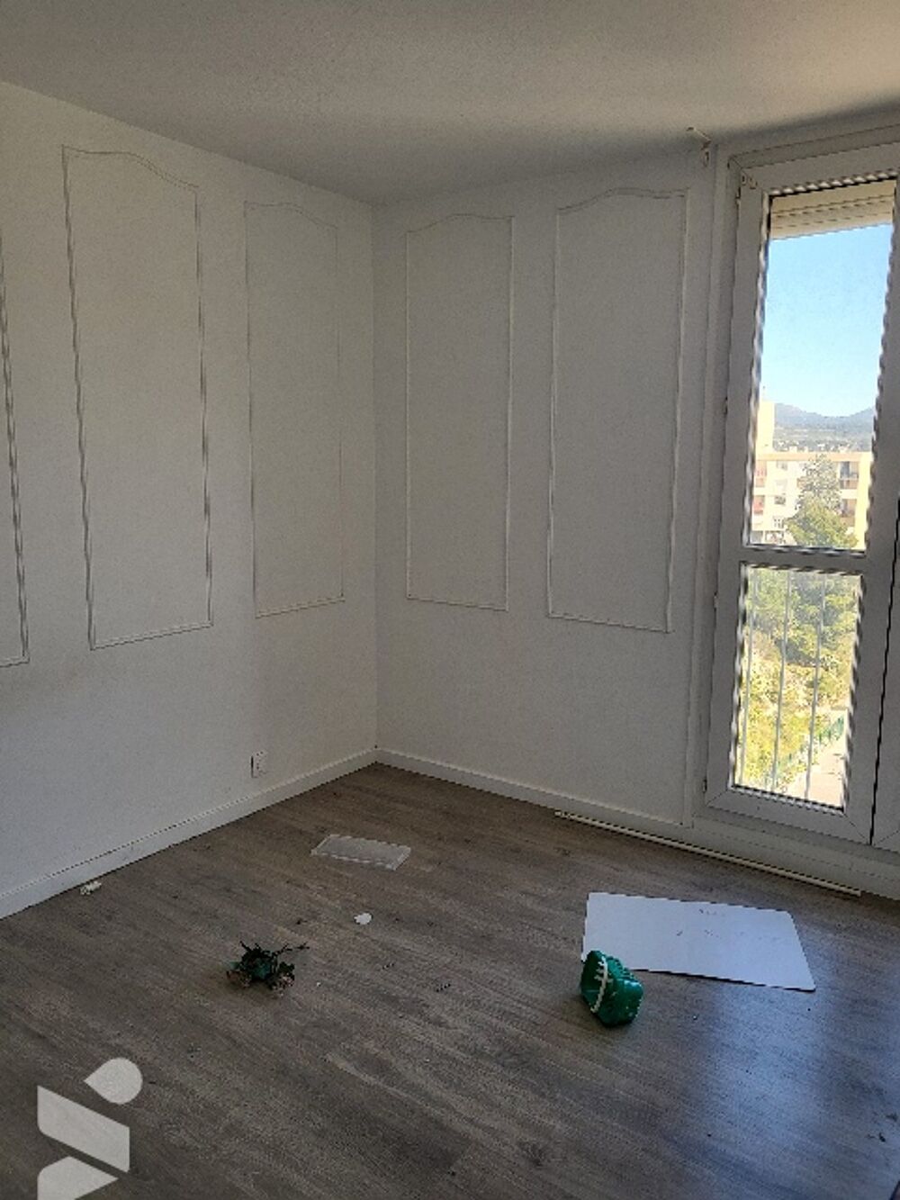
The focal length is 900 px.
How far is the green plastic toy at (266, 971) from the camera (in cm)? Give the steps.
Endpoints: (226, 972), (295, 973)
Physical size ~ 18.9 cm
Size in the image = sqrt((295 - 226)**2 + (973 - 972)**2) = 69 px
Distance from the camera = focal length * physical size / size in the image = 900 * 18.9 / 69 = 246.5 cm
